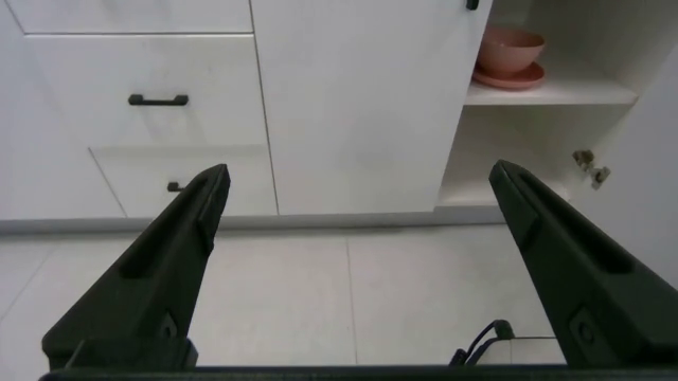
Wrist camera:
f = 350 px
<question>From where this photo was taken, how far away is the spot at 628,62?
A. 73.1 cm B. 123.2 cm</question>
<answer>A</answer>
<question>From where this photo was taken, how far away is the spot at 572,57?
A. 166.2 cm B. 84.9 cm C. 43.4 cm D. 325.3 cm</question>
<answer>B</answer>
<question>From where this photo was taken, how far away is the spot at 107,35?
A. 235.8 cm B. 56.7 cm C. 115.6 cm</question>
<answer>B</answer>
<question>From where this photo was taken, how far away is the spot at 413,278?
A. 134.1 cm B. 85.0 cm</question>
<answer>B</answer>
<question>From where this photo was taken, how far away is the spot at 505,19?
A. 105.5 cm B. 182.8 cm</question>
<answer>A</answer>
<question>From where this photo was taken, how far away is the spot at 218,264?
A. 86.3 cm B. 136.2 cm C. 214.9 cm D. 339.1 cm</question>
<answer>A</answer>
